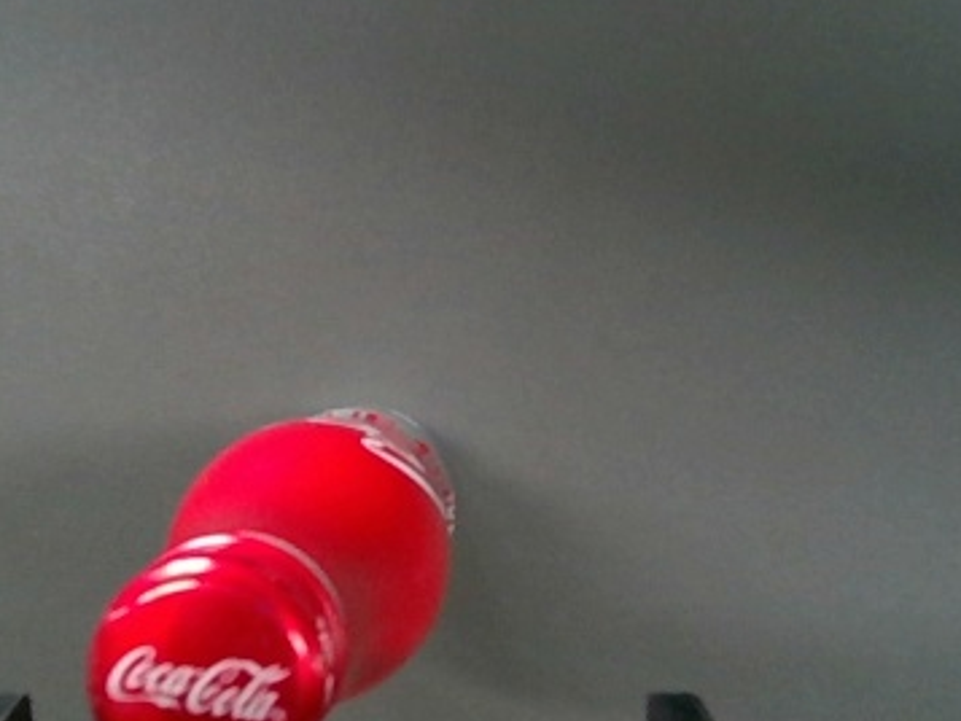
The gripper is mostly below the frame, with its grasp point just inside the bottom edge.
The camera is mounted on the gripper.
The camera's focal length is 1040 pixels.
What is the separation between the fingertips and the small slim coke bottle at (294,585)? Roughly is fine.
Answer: 4 cm.
